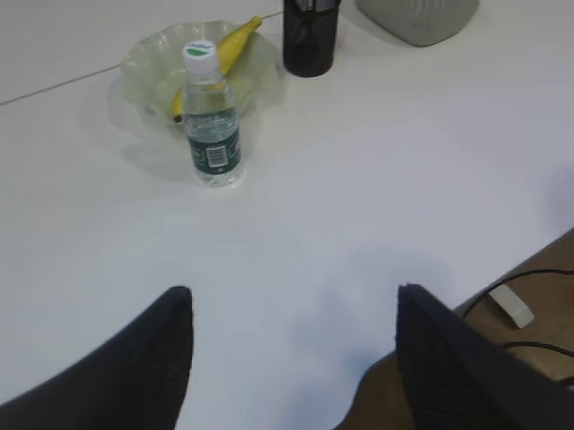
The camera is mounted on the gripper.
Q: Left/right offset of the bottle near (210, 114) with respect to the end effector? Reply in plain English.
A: 0.085 m left to line up with the bottle near (210, 114).
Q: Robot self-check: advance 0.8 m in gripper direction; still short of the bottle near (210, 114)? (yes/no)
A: No
